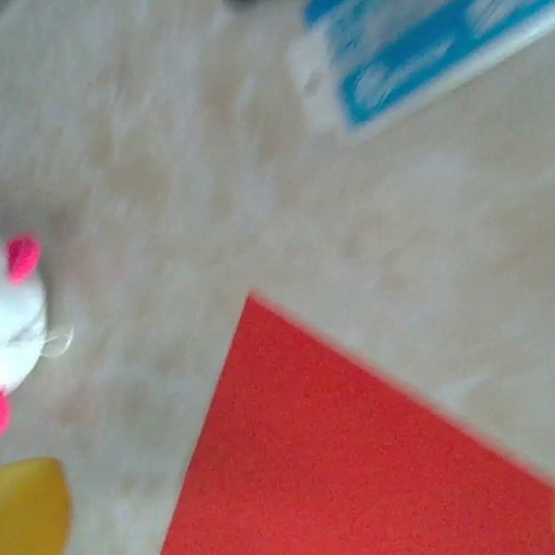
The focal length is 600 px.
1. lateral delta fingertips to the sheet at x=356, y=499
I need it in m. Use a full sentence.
Seen from the wrist camera, the sheet is offset from the fingertips by 0.021 metres right.
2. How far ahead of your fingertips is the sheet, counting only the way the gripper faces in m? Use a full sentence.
The gripper's remaining advance to be level with the sheet is 0.130 metres.
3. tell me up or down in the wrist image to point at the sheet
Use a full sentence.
For the jaws to point directly at the sheet, the camera frame direction is down.
